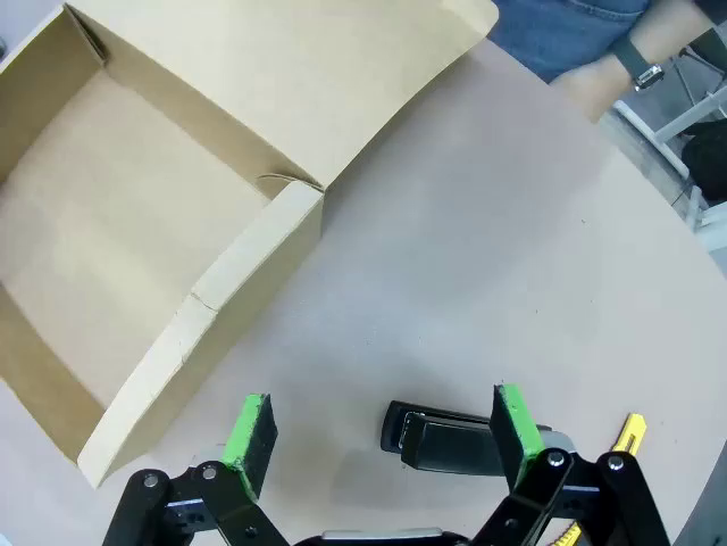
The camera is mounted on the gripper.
Where along the depth axis is pixel 398,313, counting from the camera? Reply in plain English.
=> It's about 10.4 inches away.
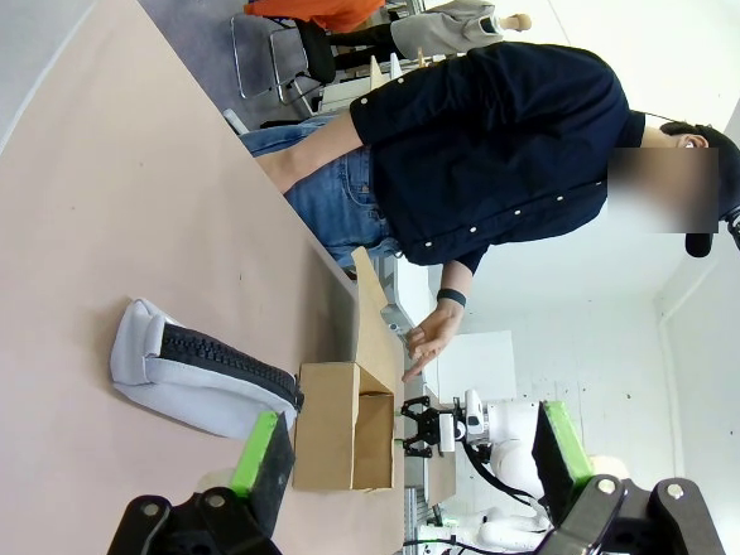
Where along the depth axis is pixel 363,376, counting from the camera? Reply in plain English.
=> It's about 28.8 inches away.
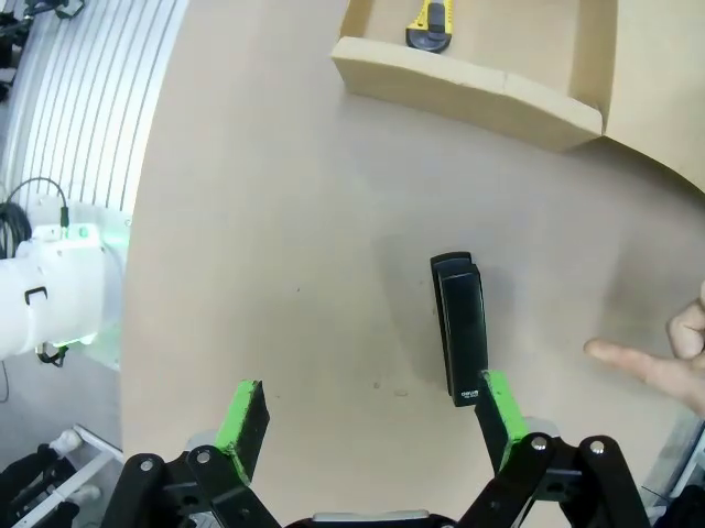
Where along the depth axis is pixel 339,407, counting from the camera? Reply in plain English.
=> It's about 13.5 inches away.
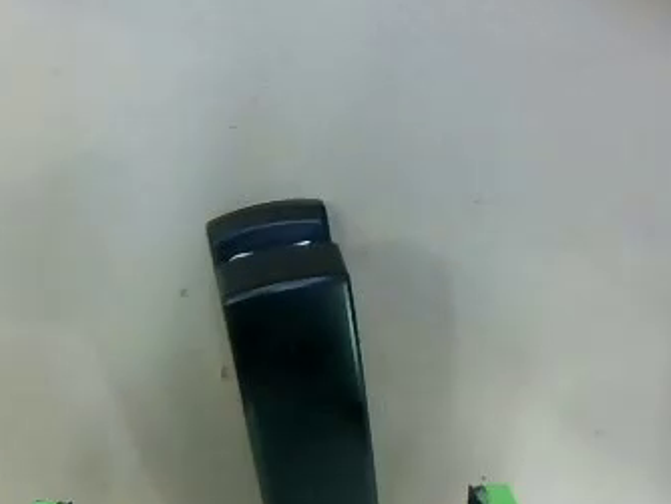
Where along the depth axis is pixel 173,3, counting from the camera? Reply in plain English.
=> It's about 7.3 inches away.
